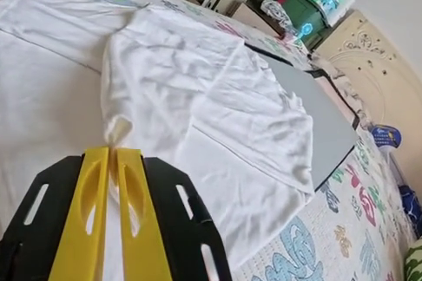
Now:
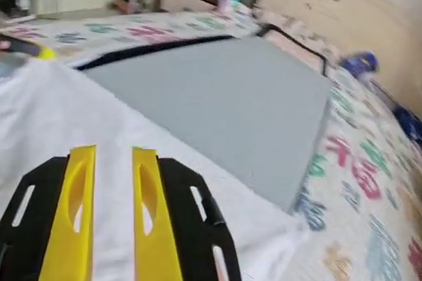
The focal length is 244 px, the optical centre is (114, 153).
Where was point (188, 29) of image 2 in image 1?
[255, 40]
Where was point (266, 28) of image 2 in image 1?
[317, 71]
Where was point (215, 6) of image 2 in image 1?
[281, 36]
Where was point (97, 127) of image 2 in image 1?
[211, 69]
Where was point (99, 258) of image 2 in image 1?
[219, 138]
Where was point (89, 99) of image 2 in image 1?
[203, 51]
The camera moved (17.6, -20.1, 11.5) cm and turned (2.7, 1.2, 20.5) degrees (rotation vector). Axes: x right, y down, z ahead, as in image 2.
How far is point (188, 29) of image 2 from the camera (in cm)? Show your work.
Match in image 1: (255, 40)
Lens distortion: too large to triangulate
Depth ≈ 115.2 cm
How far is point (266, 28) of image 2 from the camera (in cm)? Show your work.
Match in image 1: (317, 71)
Lens distortion: too large to triangulate
Depth ≈ 160.0 cm
